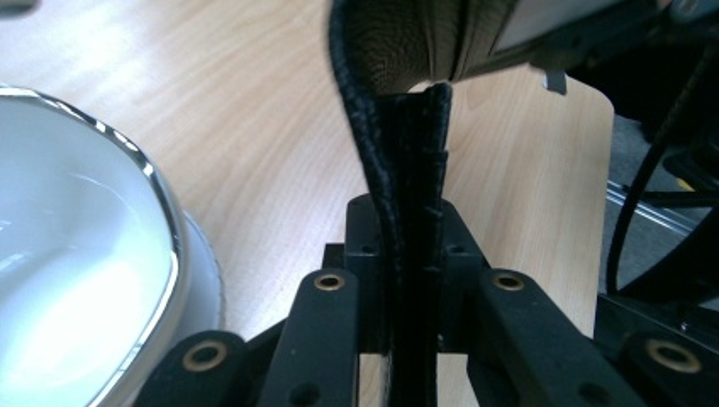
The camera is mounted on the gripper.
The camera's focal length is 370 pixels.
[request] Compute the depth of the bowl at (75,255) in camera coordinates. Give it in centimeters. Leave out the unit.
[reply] 18.7
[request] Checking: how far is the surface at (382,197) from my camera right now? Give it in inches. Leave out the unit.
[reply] 3.2
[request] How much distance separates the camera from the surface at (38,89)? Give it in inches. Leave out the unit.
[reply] 10.1
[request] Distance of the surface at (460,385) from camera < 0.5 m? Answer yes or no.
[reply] Yes.
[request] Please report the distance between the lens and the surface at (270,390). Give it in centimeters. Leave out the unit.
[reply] 4.9
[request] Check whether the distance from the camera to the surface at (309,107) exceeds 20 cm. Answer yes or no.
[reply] Yes.
